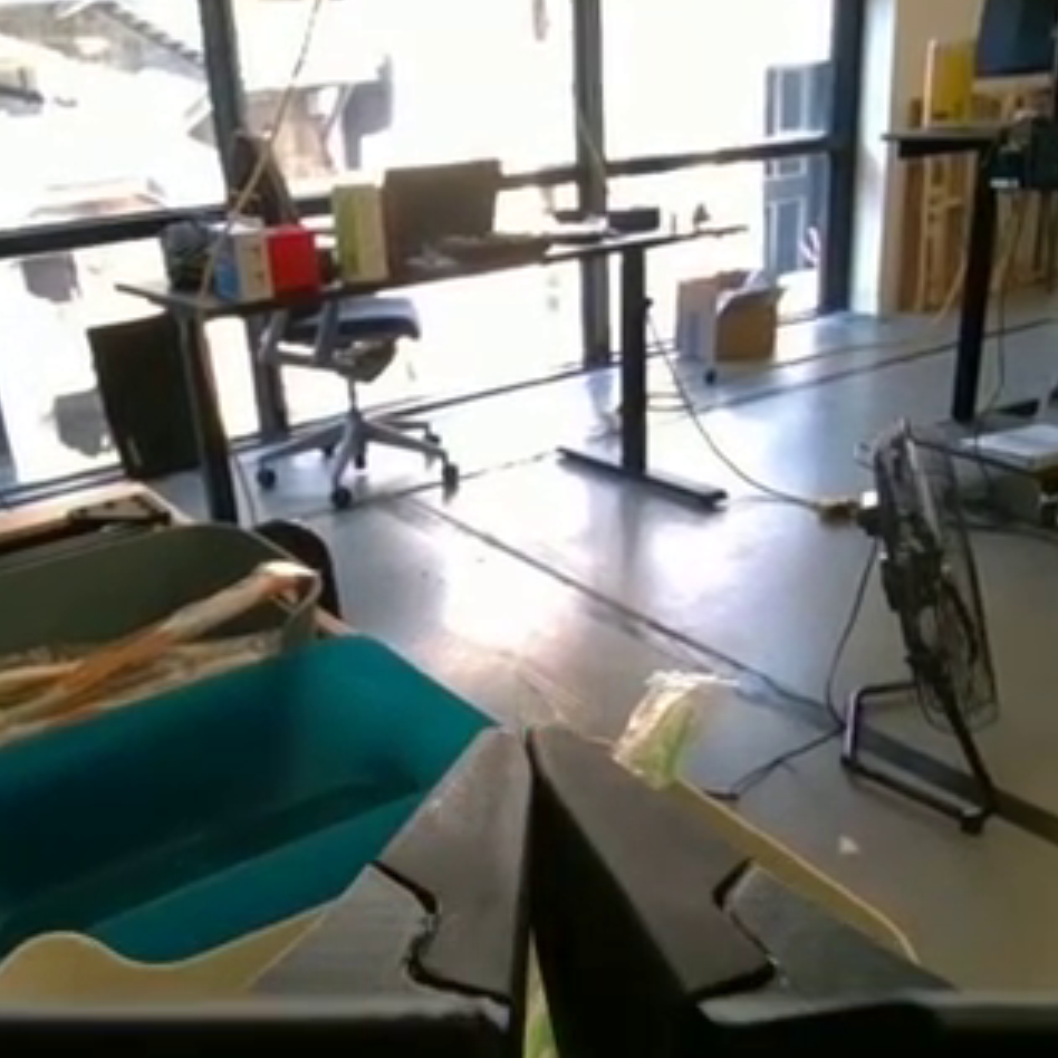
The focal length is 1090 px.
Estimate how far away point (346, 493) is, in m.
3.405
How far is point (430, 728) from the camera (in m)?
0.422
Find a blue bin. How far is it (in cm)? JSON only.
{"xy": [159, 828], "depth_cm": 43.6}
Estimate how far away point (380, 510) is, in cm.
335.7
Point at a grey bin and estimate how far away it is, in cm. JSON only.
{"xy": [75, 597], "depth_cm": 54.1}
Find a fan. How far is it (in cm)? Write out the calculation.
Pixel: (925, 550)
Endpoints: (919, 443), (919, 801)
Size in the image = 801 - 443 = 358 px
Physical size ≈ 60.8 cm
Depth = focal length * physical size / size in the image = 1090 * 60.8 / 358 = 185.1 cm
